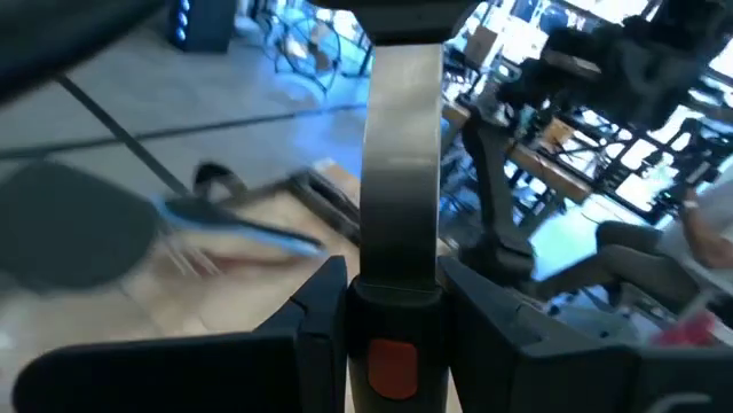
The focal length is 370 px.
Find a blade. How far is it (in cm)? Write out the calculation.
Position in the image: (403, 119)
Opposite edges: (396, 287), (403, 47)
Size in the image = sqrt((403 - 396)^2 + (287 - 47)^2) = 240 px
Real size: about 5.4 cm
Distance = focal length * real size / size in the image = 370 * 5.4 / 240 = 8.3 cm
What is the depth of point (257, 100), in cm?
295.0
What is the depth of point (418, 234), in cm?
8.3
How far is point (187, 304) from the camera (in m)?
0.430
